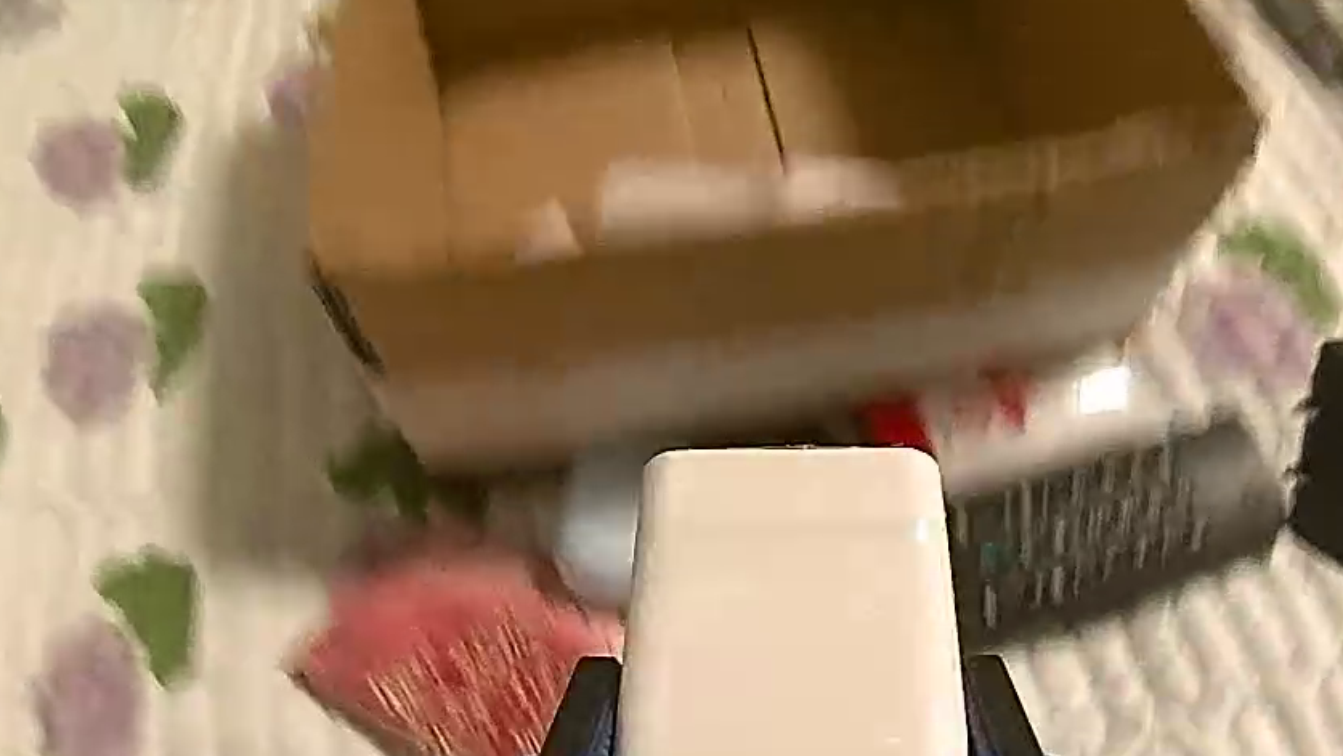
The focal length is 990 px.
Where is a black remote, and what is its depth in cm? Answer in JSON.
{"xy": [1104, 535], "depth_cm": 24.7}
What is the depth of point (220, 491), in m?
0.253
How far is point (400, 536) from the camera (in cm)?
25.9
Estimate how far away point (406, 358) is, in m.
0.207
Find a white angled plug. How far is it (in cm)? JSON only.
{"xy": [791, 686], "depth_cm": 9.9}
